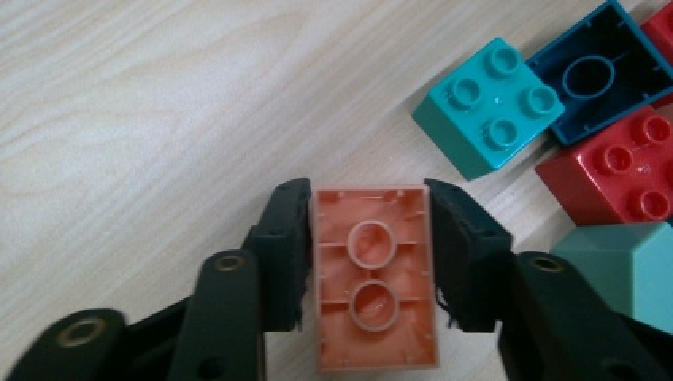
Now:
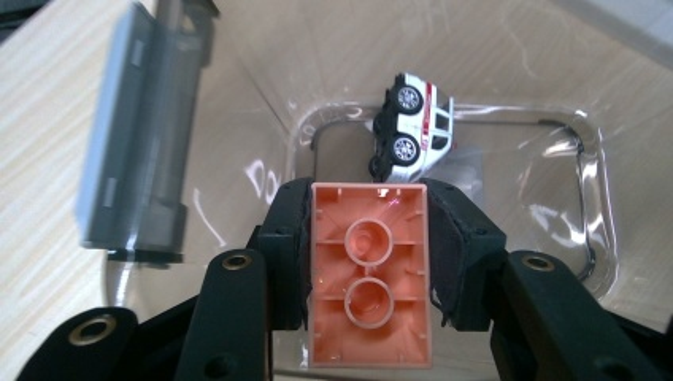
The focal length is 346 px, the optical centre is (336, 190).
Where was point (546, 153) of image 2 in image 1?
out of view
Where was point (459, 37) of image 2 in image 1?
out of view
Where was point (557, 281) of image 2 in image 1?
on the gripper
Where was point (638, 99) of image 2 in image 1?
out of view
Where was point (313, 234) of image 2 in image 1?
moved
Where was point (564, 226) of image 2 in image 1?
out of view
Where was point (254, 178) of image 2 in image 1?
out of view
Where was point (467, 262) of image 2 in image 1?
on the gripper
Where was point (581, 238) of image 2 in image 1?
out of view
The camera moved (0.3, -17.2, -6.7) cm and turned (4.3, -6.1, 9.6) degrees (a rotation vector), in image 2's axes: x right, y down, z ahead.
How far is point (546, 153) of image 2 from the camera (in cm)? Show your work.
In image 1: out of view, so can't triangulate
Depth by eye ≈ 21.8 cm
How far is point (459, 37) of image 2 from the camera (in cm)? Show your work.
In image 1: out of view, so can't triangulate
Depth by eye ≈ 24.3 cm
